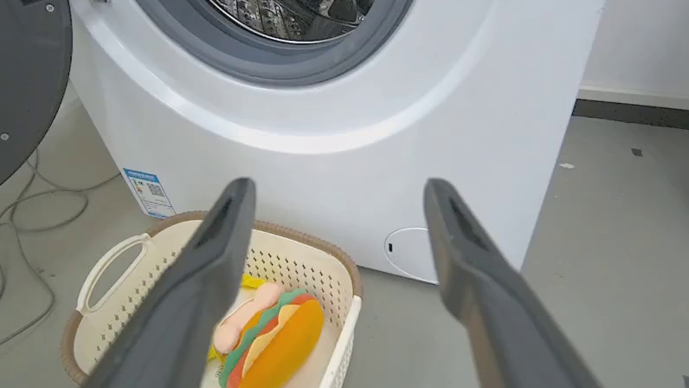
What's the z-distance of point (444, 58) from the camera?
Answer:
Point (444, 58) sits about 387 mm away.
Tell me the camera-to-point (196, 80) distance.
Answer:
The camera is 510 mm from point (196, 80).
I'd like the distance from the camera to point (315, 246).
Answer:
The camera is 519 mm from point (315, 246).
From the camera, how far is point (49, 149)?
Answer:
Its depth is about 995 mm.
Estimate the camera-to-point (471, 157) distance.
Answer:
The camera is 434 mm from point (471, 157).
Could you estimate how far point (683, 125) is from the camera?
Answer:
Close to 835 mm.
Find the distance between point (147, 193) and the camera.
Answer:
Roughly 693 mm.
